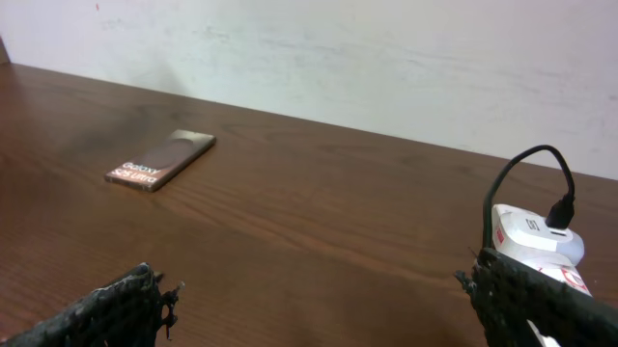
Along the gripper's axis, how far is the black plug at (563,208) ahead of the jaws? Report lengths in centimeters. 18.0 cm
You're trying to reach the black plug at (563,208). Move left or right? right
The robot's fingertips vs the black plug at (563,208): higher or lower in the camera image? lower
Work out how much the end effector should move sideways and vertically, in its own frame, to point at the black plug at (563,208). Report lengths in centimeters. right: 24.0 cm, down: 8.1 cm
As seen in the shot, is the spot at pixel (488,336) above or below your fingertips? below
